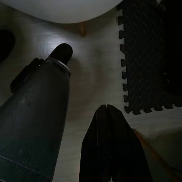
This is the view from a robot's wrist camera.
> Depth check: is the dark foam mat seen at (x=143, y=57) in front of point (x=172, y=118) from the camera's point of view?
Yes
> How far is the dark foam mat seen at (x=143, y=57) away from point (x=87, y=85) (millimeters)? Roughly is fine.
It comes to 267 millimetres.
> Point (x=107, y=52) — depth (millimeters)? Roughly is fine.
It's about 645 millimetres away.
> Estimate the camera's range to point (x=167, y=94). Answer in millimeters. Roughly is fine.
Approximately 707 millimetres.
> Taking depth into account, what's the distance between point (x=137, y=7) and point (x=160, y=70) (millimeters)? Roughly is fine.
approx 276 millimetres
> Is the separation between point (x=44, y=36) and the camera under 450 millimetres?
No
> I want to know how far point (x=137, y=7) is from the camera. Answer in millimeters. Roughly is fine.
Somewhere near 603 millimetres.
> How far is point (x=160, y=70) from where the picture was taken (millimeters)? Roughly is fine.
About 672 millimetres from the camera.
